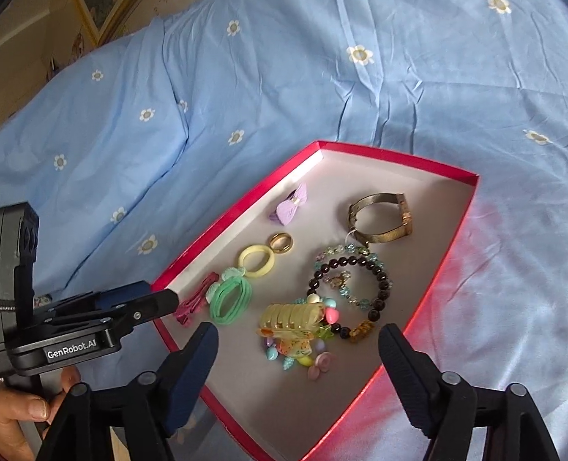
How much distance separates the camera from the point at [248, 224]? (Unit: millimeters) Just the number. 292
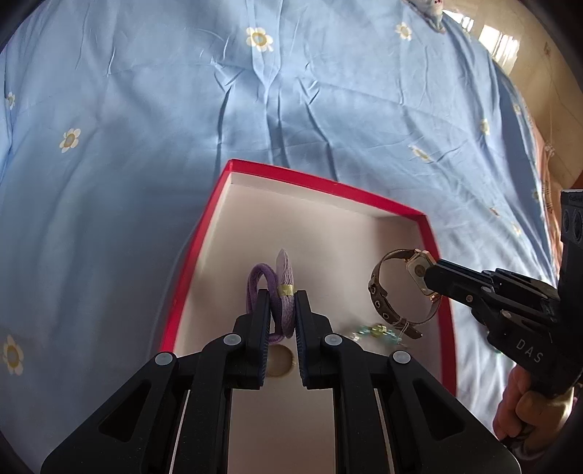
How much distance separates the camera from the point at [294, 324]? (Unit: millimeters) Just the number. 107
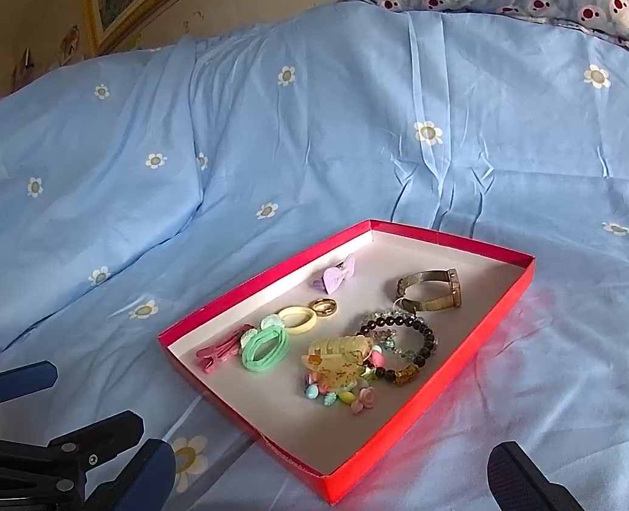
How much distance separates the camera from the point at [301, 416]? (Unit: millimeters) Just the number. 224
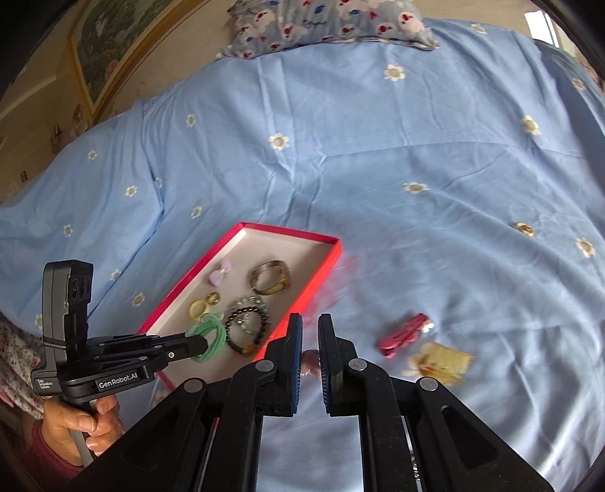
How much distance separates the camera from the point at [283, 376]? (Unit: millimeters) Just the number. 73
